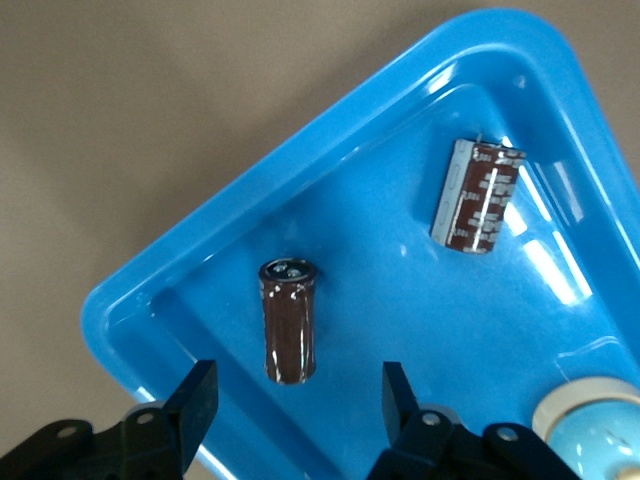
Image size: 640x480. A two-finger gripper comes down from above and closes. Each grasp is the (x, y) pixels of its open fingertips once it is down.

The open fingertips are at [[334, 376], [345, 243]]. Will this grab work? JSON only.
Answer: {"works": false, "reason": "slips"}

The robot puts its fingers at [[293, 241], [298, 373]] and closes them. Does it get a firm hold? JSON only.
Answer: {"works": true}

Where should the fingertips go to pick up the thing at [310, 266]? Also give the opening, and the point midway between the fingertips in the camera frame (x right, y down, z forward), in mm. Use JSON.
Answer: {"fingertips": [[254, 310], [337, 314]], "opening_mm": 47, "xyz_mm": [-15, 38, 214]}

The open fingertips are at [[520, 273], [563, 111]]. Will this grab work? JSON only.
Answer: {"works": false, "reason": "misses"}

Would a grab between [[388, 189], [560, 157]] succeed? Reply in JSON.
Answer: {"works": false, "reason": "blocked"}

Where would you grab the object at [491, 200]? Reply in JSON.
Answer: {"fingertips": [[414, 180], [519, 199]]}

